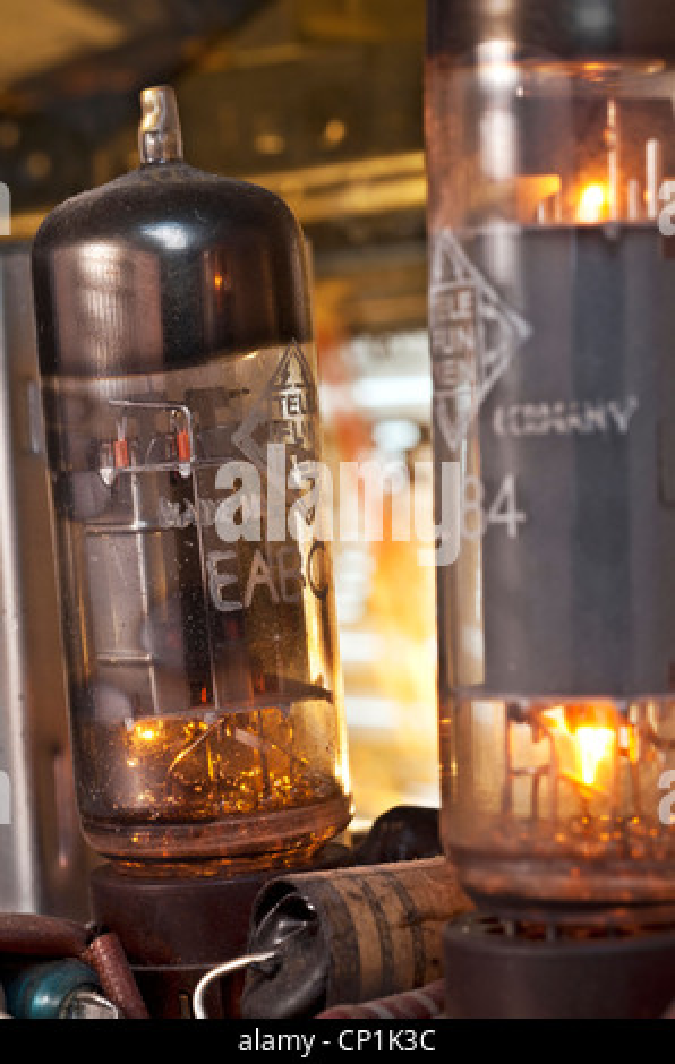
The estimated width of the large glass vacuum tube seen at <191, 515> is 0.020 m.
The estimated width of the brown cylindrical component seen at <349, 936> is 0.009 m.
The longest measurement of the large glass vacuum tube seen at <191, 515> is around 0.061 m.
